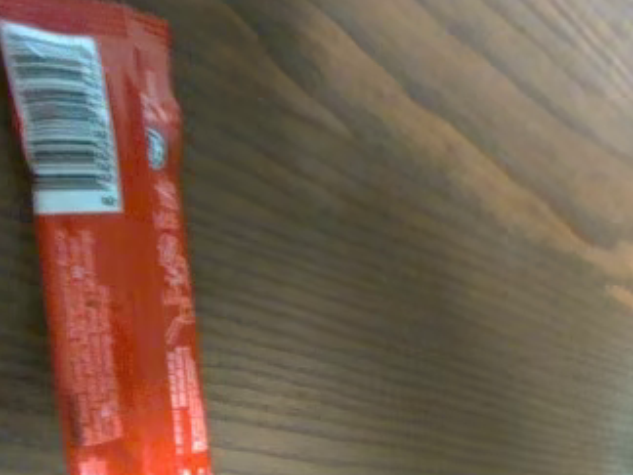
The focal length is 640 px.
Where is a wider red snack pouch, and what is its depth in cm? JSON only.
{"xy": [84, 49], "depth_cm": 11.5}
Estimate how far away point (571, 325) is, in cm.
24.0
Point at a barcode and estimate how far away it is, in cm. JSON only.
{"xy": [55, 73], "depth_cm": 11.2}
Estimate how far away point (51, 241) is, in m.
0.112
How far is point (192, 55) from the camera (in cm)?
13.7
